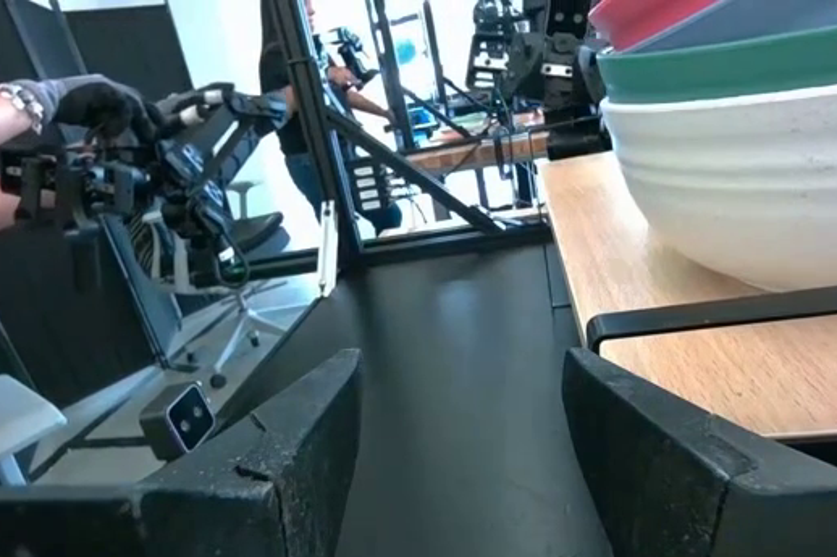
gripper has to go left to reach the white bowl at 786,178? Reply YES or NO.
NO
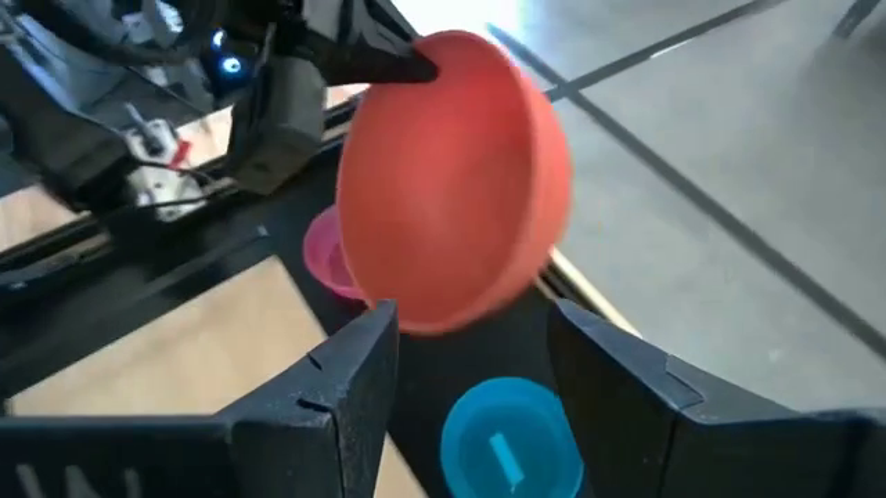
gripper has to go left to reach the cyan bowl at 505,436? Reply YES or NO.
NO
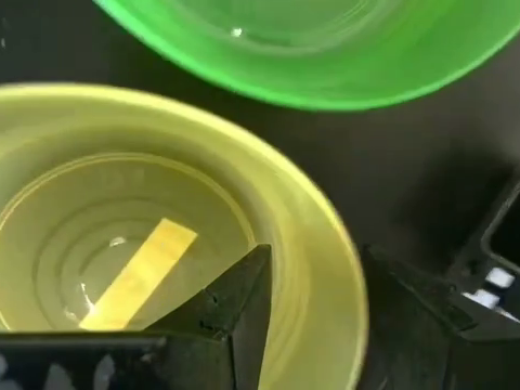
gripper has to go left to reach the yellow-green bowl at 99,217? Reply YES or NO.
YES
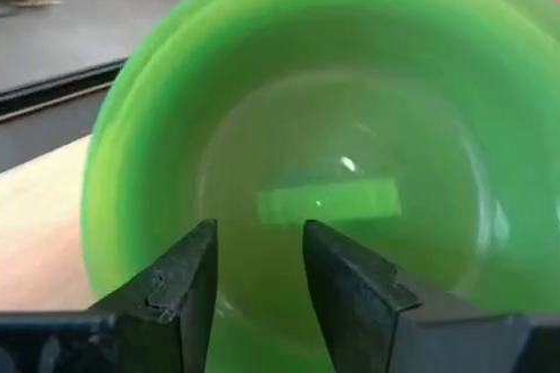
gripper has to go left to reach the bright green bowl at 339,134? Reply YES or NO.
NO
